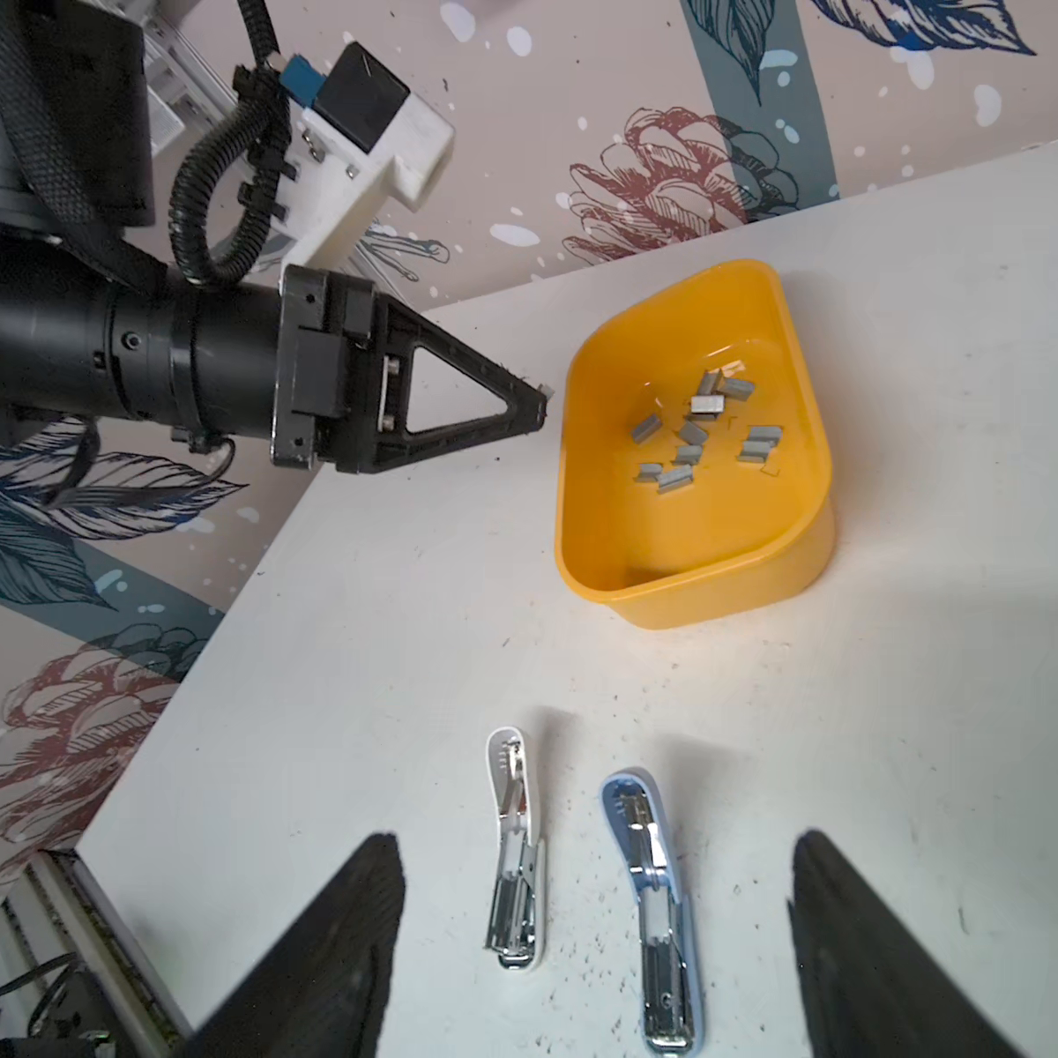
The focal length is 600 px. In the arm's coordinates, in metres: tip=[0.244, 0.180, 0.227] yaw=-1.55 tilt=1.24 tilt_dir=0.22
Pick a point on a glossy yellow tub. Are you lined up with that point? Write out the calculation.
Glossy yellow tub: pixel (647, 358)
Where the gripper would land, going straight down: (861, 989)
Offset right in the picture ≈ -0.046 m
Offset up in the picture ≈ 0.386 m
Picture right, in the arm's axes = (cos(yaw), sin(yaw)) = (cos(-1.55), sin(-1.55)) = (0.021, -1.000)
Picture up, in the arm's axes = (-sin(yaw), cos(yaw)) = (1.000, 0.021)
Move = offset right × picture right + offset up × picture up = -0.046 × (0.021, -1.000) + 0.386 × (1.000, 0.021) = (0.385, 0.054) m
New position = tip + move = (0.244, 0.180) + (0.385, 0.054) = (0.629, 0.234) m
Distance to move = √(0.385² + 0.054²) = 0.389 m
Lined up (within 0.02 m)? 0.389 ≥ 0.02, so no
